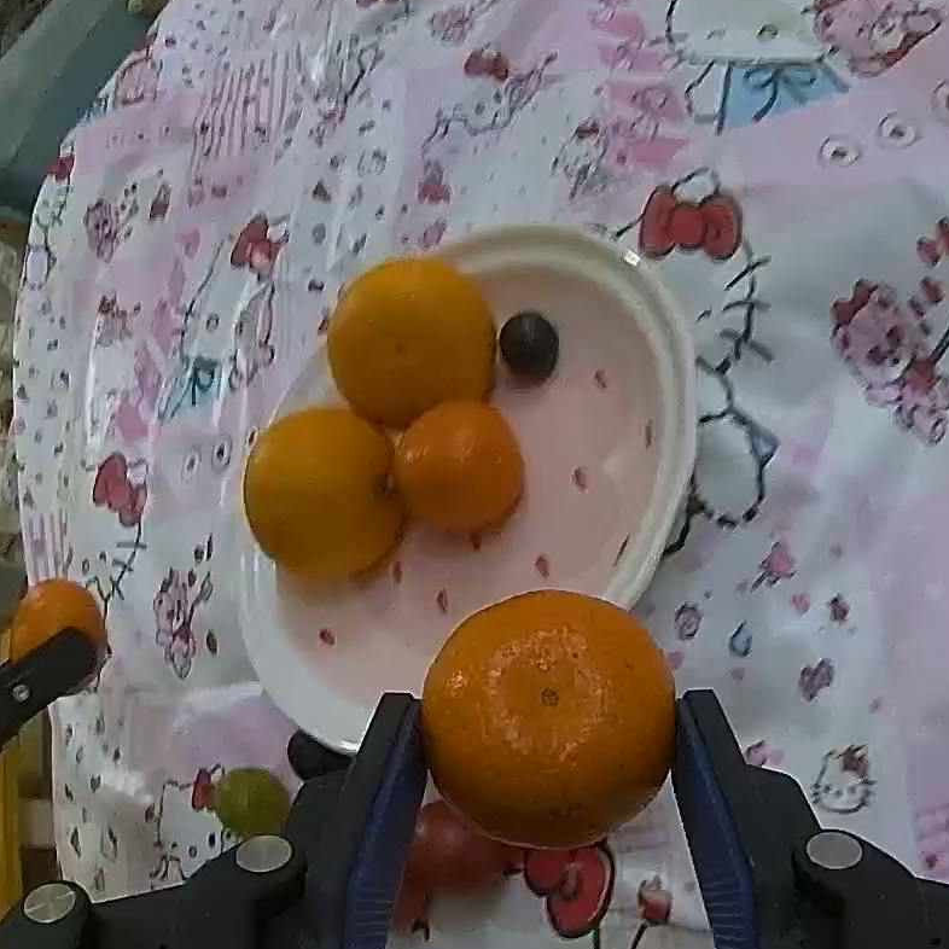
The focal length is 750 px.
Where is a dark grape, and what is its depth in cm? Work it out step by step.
Location: (528, 347)
Edge pixels: (529, 310), (529, 386)
Size in pixels = 386 - 310 = 76 px
True size: about 2.8 cm
Distance = focal length * true size / size in pixels = 750 * 2.8 / 76 = 27.6 cm
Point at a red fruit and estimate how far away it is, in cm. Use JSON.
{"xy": [453, 851], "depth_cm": 20.4}
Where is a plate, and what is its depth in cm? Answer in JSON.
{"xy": [664, 399], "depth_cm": 21.5}
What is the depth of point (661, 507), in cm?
19.7
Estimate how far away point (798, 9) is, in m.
0.237
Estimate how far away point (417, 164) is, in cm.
32.6
